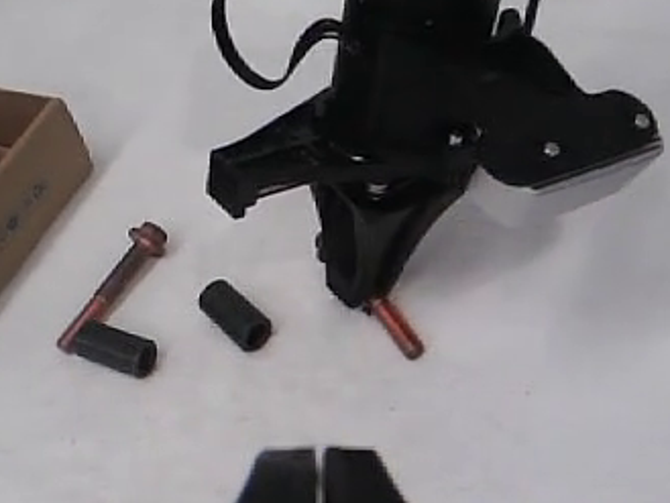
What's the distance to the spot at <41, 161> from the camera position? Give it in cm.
The camera is 50.7 centimetres from the spot at <41, 161>.
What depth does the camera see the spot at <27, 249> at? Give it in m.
Somewhere near 0.512 metres.
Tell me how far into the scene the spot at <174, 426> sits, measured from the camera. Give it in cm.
Around 44.1 centimetres.
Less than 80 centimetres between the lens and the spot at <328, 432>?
yep
